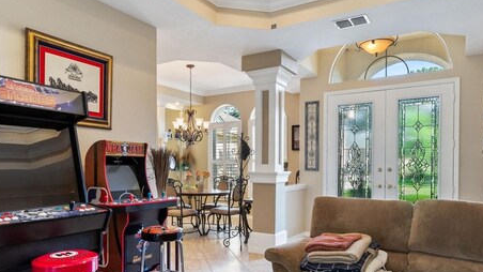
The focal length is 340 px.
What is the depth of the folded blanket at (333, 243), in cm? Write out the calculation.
Endpoints: (307, 242), (361, 238)
True size ≈ 37.4 cm
Size in pixels = √((361 − 307)² + (242 − 238)²) = 54 px
Distance from the camera = focal length × true size / size in pixels = 340 × 37.4 / 54 = 235.5 cm
